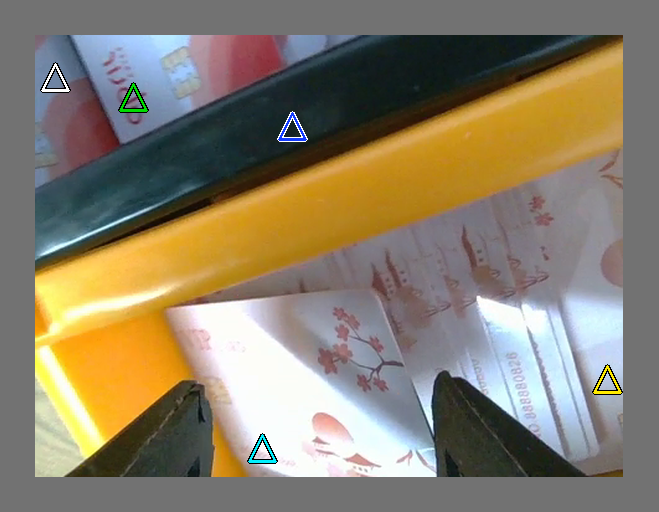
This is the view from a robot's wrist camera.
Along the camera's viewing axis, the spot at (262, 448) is 13.5 centimetres out.
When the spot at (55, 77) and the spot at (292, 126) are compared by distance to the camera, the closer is the spot at (292, 126).
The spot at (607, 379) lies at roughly 11.7 centimetres from the camera.
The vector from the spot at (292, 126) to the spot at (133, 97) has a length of 9.6 centimetres.
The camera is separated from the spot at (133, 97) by 13.2 centimetres.
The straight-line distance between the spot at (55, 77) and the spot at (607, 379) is 16.0 centimetres.
